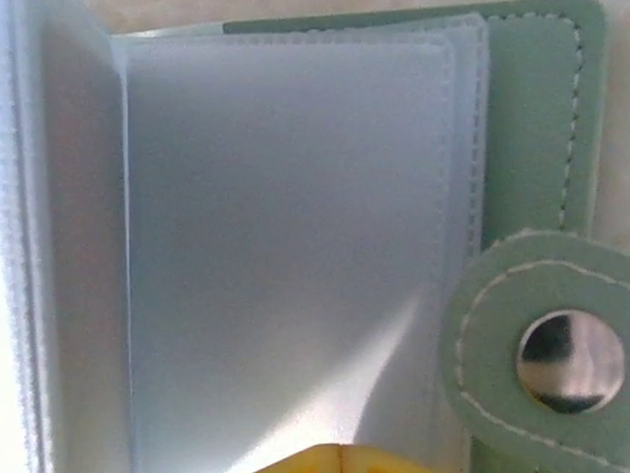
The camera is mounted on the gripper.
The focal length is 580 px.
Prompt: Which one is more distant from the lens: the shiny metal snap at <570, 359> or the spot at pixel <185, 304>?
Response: The more distant is the spot at pixel <185, 304>.

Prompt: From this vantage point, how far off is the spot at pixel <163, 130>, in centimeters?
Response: That's 9.9 cm.

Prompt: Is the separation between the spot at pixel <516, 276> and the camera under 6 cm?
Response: no

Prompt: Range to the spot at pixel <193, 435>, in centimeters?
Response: Around 10.1 cm.

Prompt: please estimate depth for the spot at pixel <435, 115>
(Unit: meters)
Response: Close to 0.083 m.

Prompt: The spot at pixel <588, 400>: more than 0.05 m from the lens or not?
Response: yes

